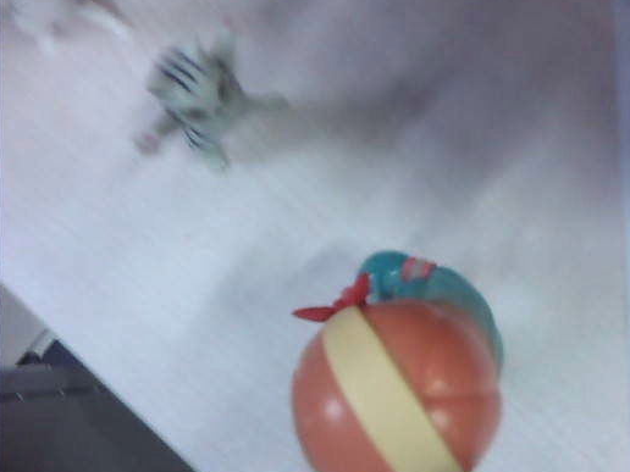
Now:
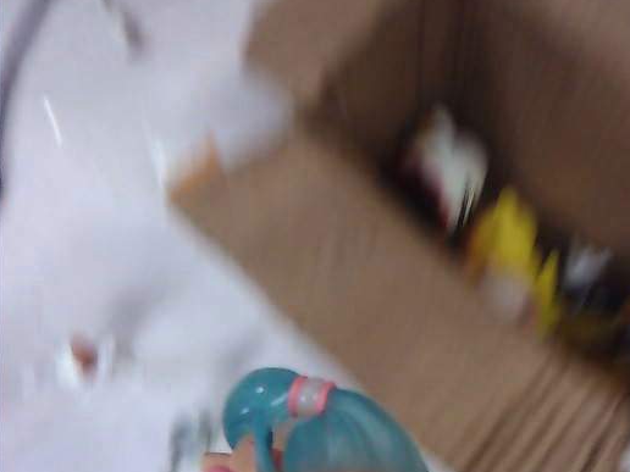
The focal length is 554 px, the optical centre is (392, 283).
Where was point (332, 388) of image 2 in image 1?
moved
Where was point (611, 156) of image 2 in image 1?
out of view
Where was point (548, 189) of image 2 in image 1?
out of view
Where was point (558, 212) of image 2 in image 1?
out of view
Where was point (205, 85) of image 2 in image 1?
out of view
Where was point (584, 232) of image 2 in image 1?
out of view
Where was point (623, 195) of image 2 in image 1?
out of view
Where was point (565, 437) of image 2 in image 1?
out of view
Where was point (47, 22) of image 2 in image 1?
out of view
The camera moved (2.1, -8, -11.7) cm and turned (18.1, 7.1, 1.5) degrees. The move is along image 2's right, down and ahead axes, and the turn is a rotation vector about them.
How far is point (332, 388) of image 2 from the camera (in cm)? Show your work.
Match in image 1: it moved, so can't triangulate
Depth: about 11.2 cm
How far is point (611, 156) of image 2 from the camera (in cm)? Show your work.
Match in image 1: out of view, so can't triangulate
Depth: about 26.1 cm
